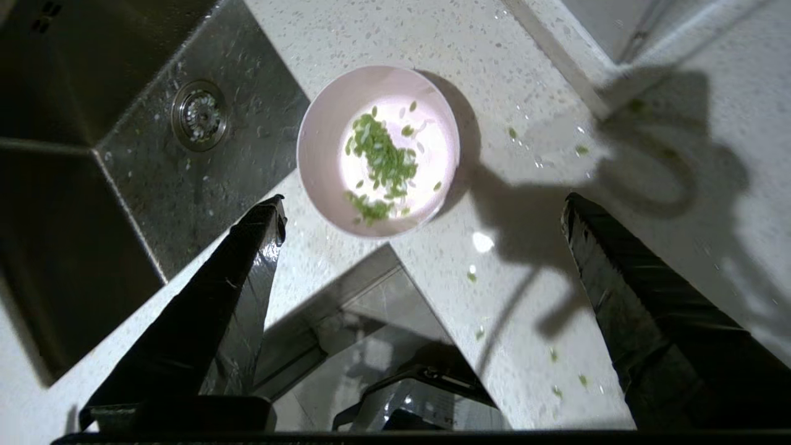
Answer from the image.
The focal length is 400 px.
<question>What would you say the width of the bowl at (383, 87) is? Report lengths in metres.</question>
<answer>0.119 metres</answer>
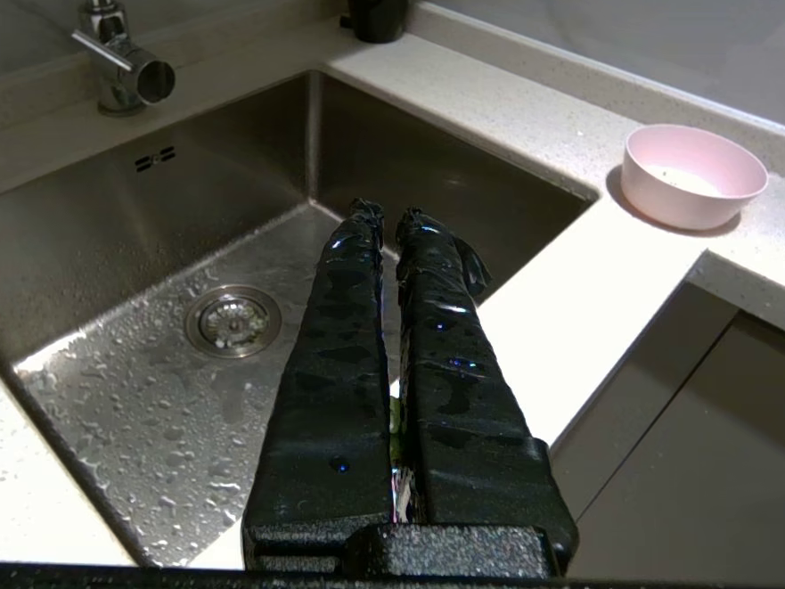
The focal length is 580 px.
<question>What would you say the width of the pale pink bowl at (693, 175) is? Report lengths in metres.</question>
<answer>0.119 metres</answer>
